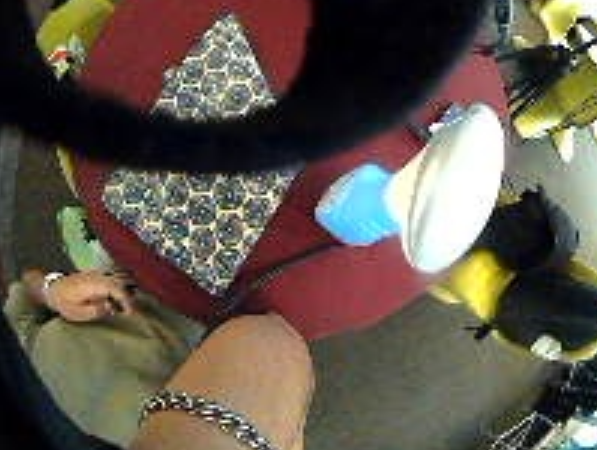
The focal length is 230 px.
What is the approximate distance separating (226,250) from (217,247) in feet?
0.041

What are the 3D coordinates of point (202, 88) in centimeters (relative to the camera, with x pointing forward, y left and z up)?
(26.9, 14.1, 17.4)

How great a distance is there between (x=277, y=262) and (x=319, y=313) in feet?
0.307

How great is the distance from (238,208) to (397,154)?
232mm

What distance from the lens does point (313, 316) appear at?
1.048 feet

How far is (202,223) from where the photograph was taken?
29.1cm

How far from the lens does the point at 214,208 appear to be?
0.288 meters

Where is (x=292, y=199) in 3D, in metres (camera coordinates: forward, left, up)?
(0.301, 0.009, 0.033)

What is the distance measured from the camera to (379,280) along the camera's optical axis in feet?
1.029

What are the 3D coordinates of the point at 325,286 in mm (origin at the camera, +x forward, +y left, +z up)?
(316, -35, -86)

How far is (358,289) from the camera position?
0.316m

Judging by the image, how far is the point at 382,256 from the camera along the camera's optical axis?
1.017 ft

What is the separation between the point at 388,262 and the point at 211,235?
24.1 centimetres

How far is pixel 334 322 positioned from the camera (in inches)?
12.58

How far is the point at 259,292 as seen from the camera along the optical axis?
319mm

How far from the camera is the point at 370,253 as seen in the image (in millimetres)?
309
